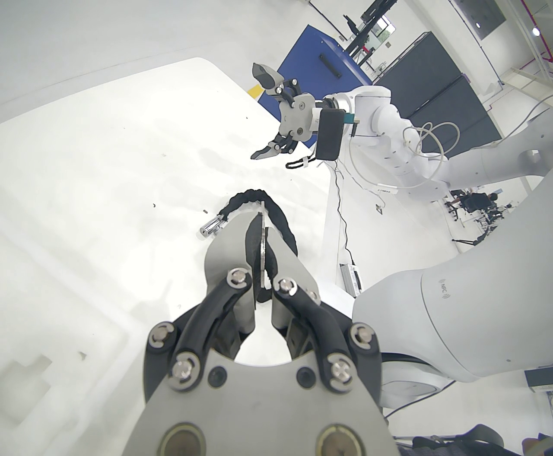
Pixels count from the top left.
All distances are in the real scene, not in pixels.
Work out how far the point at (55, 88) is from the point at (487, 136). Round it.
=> About 190in.
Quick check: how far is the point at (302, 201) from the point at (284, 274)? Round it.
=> Roughly 20in in a straight line.
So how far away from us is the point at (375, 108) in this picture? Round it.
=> It's roughly 15in from the lens.
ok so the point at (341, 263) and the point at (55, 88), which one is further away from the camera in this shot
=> The more distant is the point at (341, 263).
